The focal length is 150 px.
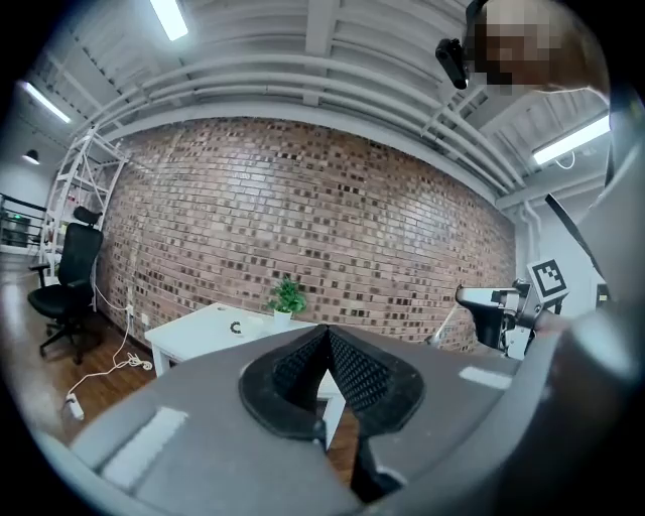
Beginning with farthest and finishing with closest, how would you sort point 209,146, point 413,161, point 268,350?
point 413,161 > point 209,146 > point 268,350

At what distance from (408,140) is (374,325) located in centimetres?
179.7

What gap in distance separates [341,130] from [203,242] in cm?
147.5

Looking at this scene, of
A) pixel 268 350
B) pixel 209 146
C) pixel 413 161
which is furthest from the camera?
pixel 413 161

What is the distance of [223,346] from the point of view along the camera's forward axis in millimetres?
495

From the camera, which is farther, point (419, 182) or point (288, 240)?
point (419, 182)

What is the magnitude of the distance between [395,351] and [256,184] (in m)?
1.224

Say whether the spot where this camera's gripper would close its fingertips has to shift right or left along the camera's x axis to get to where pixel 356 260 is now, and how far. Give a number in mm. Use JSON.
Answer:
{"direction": "right", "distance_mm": 219}

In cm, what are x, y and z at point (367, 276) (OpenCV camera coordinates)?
(31.1, 16.1, 106.9)

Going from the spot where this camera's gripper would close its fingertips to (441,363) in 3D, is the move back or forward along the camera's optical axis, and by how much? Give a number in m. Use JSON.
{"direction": "back", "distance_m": 0.057}

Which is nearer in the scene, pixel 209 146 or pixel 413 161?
pixel 209 146

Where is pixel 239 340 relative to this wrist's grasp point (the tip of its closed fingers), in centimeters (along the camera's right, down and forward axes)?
(-38.9, 33.3, 46.8)

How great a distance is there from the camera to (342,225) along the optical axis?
3.520 ft

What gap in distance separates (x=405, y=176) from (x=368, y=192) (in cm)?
45.1

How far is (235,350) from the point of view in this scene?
0.069m

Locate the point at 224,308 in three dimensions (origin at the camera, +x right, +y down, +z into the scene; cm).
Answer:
(-64.9, 35.5, 85.2)

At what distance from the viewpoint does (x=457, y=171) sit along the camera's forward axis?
1.313m

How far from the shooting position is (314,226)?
1.047 meters

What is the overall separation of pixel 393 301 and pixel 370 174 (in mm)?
1036

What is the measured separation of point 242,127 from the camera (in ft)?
3.370

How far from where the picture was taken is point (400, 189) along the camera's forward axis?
1172 millimetres

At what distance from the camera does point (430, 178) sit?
1.241 m

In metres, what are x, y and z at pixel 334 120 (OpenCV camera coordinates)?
(0.091, -1.250, 1.143)

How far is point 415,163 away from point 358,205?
2.731ft

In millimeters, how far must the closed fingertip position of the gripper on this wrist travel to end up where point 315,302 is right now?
941

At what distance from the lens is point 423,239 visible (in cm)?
116.4

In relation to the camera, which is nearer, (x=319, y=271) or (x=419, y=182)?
(x=319, y=271)
